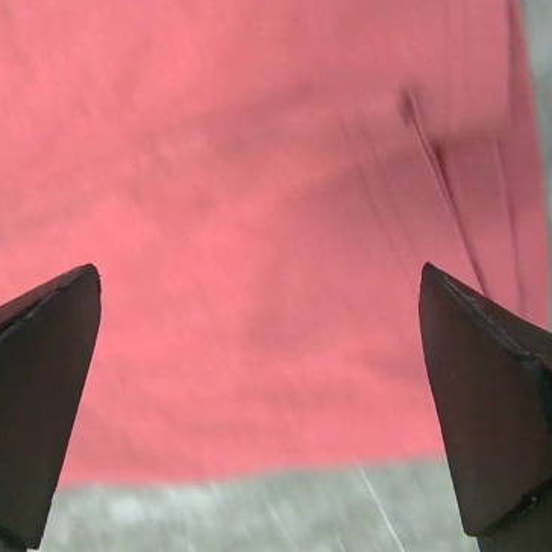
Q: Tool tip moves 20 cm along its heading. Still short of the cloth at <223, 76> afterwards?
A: no
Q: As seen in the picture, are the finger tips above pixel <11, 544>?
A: yes
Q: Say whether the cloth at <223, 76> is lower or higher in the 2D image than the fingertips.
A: higher
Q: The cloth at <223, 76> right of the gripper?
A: no
